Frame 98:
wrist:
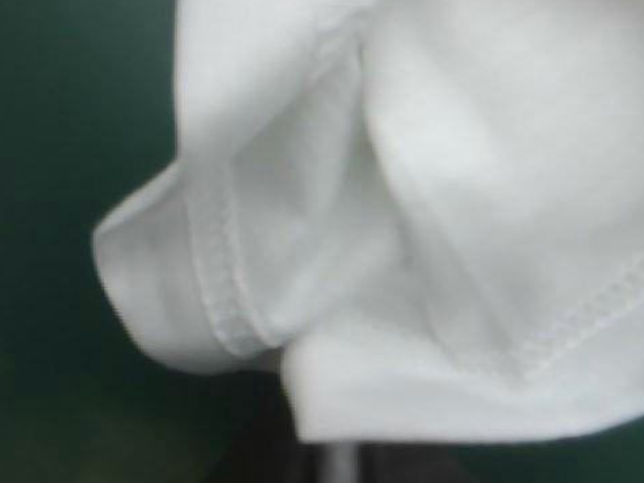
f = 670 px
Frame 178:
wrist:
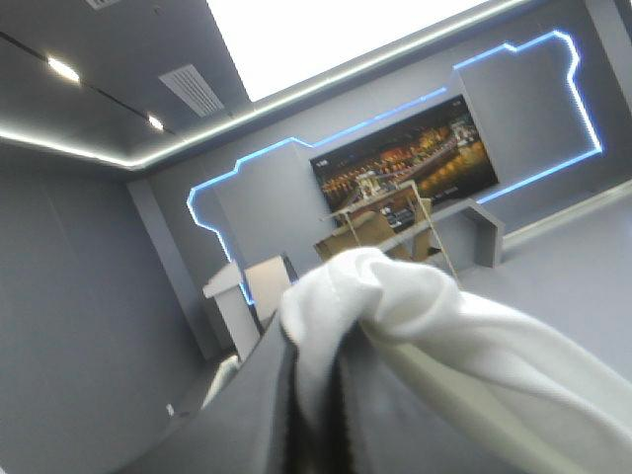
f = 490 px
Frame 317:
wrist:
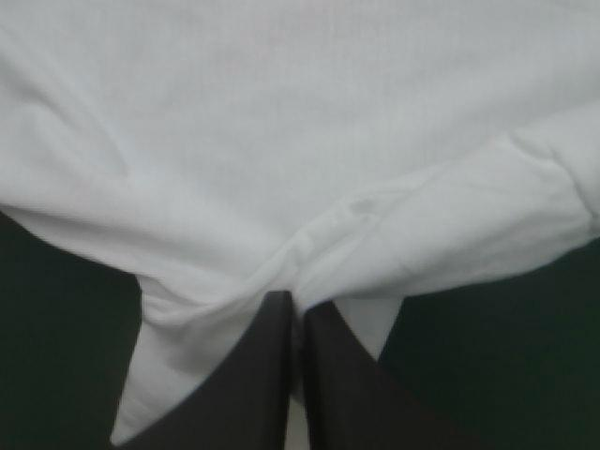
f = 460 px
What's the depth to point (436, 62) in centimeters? 14.7 cm
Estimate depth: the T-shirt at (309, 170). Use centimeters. 14.6 cm
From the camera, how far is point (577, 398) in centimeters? 15.4 cm
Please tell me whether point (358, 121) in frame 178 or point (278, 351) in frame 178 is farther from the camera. point (358, 121) in frame 178
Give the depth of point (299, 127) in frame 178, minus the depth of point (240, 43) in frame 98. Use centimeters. 655.2 cm
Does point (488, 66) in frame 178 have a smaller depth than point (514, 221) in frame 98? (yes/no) no
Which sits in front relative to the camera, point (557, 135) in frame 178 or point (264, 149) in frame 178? point (557, 135) in frame 178
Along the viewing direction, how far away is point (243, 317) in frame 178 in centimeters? 579.9 cm
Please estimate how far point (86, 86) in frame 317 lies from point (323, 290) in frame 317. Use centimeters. 10.2 cm
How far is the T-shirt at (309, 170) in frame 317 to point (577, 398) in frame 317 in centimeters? 11.6 cm
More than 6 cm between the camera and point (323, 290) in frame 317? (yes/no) yes
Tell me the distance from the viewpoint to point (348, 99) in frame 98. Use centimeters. 11.4 cm
